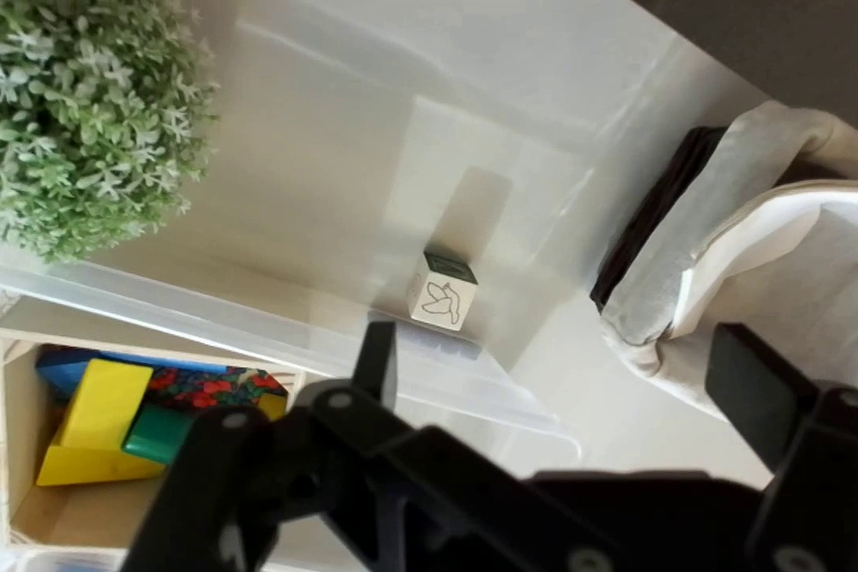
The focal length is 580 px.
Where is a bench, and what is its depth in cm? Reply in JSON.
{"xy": [294, 158], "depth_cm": 31.0}
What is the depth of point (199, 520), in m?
0.085
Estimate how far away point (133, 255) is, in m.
0.316
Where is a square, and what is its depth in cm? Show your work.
Pixel: (442, 297)
Endpoints: (431, 323), (451, 260)
Size in the image = √((451 - 431)² + (323 - 260)²) = 66 px
Actual size ≈ 3.9 cm
Depth = focal length · actual size / size in the image = 580 · 3.9 / 66 = 34.3 cm
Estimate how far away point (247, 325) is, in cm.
23.7
